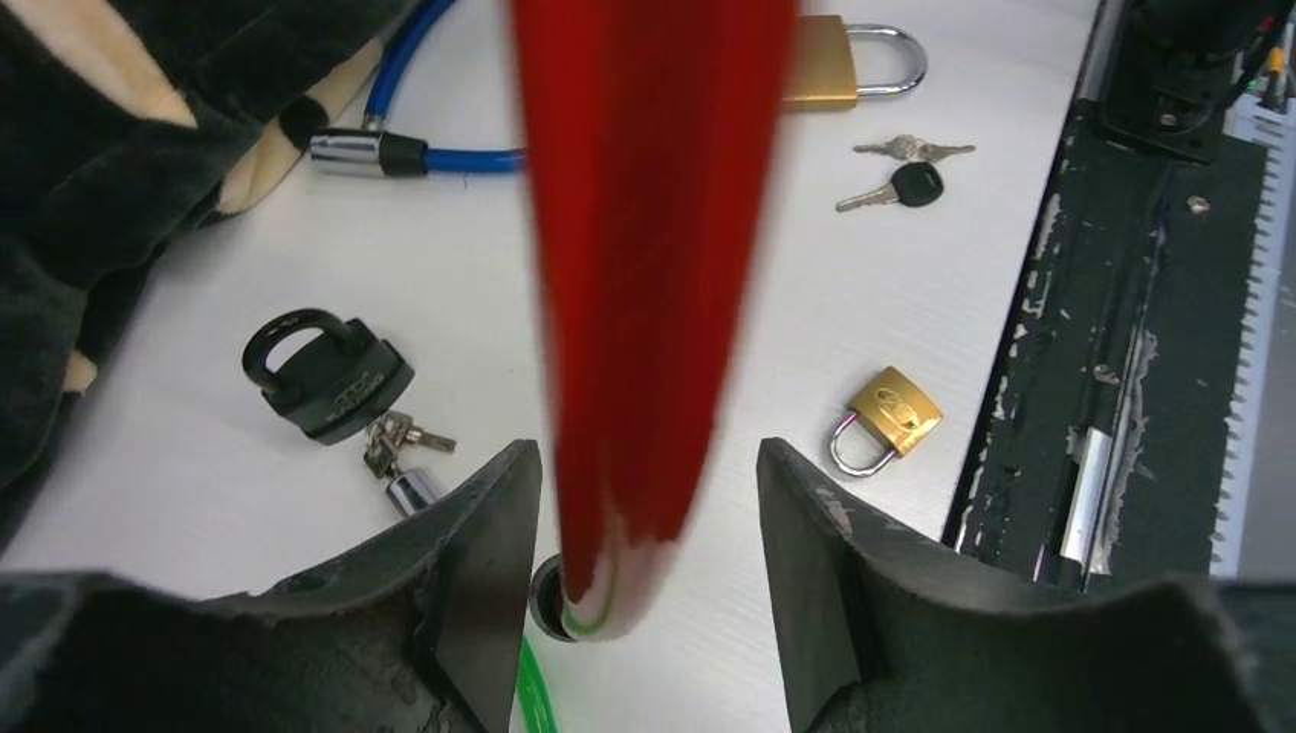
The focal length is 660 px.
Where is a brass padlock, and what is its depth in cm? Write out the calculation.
Position in the image: (897, 413)
Edge pixels: (838, 468), (918, 388)
Size in the image = sqrt((918 - 838)^2 + (468 - 388)^2) = 113 px
Real size: about 5.7 cm
Distance from the camera = focal length * real size / size in the image = 660 * 5.7 / 113 = 33.3 cm
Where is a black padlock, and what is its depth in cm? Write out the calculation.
Position in the image: (344, 377)
Edge pixels: (279, 413), (366, 326)
Size in the image = sqrt((366 - 279)^2 + (413 - 326)^2) = 123 px
Real size: about 5.2 cm
Distance from the camera = focal length * real size / size in the image = 660 * 5.2 / 123 = 27.9 cm
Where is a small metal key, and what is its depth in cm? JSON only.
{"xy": [916, 187], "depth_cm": 37.7}
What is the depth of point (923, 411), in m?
0.324
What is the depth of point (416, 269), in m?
0.357
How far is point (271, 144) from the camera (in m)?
0.357
